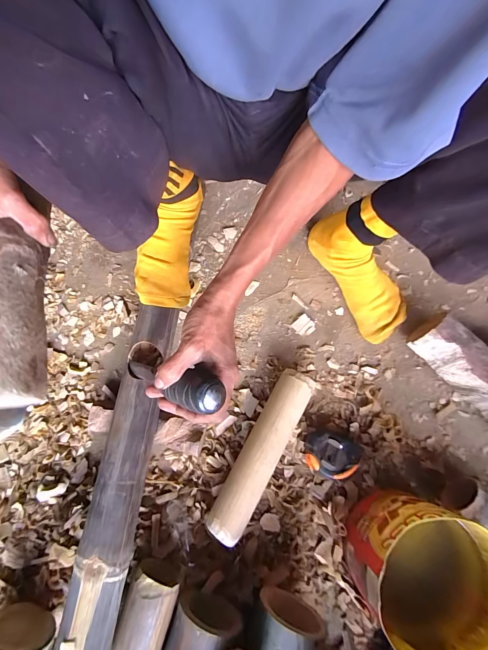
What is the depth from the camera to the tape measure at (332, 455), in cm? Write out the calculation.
Edge pixels: (303, 453), (362, 453)
Physical size across the view: about 8.3 cm
Size in the image = 362 - 303 = 59 px
Focal length: about 310 px
Depth = focal length * physical size / size in the image = 310 * 8.3 / 59 = 43.6 cm
